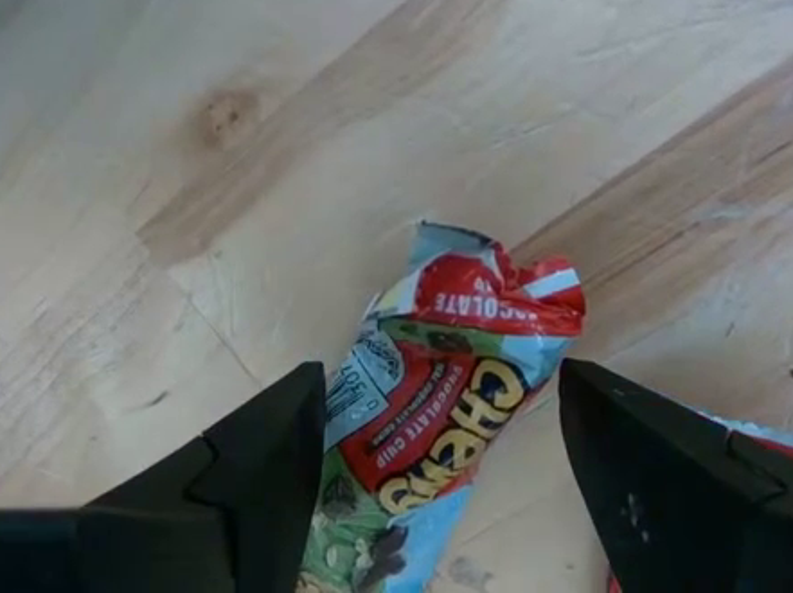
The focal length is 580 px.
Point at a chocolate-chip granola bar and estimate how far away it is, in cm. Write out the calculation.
Pixel: (425, 403)
Edges: (338, 370), (480, 455)
Span in pixels = √((480 - 338)² + (455 - 370)²) = 165 px
Actual span ≈ 2.8 cm
Distance from the camera = focal length · actual span / span in pixels = 580 · 2.8 / 165 = 9.8 cm
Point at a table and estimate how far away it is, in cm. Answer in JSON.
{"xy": [130, 162], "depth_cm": 12.5}
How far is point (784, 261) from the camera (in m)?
0.11
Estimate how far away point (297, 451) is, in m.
0.09
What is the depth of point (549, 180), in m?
0.11
